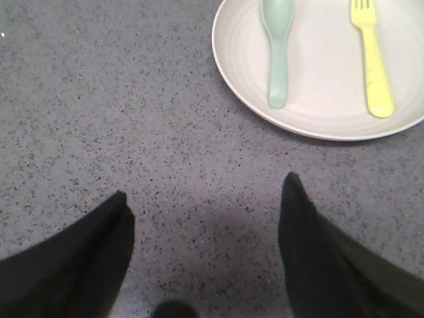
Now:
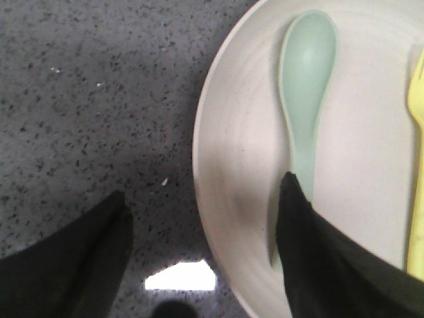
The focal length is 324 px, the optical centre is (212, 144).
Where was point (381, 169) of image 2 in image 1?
[338, 51]
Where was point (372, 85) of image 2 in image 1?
[323, 11]
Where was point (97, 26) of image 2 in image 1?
[167, 11]
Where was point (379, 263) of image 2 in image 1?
on the gripper
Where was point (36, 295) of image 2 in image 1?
on the gripper
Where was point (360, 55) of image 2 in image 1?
out of view
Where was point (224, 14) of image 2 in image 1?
out of view
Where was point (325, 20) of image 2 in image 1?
out of view
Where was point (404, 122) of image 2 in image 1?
[349, 26]
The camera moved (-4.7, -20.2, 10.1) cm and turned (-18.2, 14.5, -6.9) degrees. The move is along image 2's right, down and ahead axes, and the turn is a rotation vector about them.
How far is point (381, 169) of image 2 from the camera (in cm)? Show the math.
Same point in image 1: (338, 51)
Lens distortion: small
With the camera's turn undone = (338, 51) rotated by (18.2, -14.5, 6.9) degrees = (278, -51)
Disparity in y = -51 - 169 = -220 px
Pixels from centre = -51 - 144 = -195 px
Depth = (focal length * move down - pixels from centre * move ahead) / disparity = (324 * (-20.2) - (-195) * 10.1) / (-220) = (-6544.8 - (-1969.5)) / (-220) = -4575.3 / (-220) = 20.8 cm
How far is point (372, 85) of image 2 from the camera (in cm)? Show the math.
Same point in image 1: (323, 11)
Lens distortion: small
With the camera's turn undone = (323, 11) rotated by (18.2, -14.5, 6.9) degrees = (273, -105)
Disparity in y = -105 - 85 = -190 px
Pixels from centre = -105 - 144 = -249 px
Depth = (focal length * move down - pixels from centre * move ahead) / disparity = (324 * (-20.2) - (-249) * 10.1) / (-190) = (-6544.8 - (-2514.9)) / (-190) = -4029.9 / (-190) = 21.2 cm
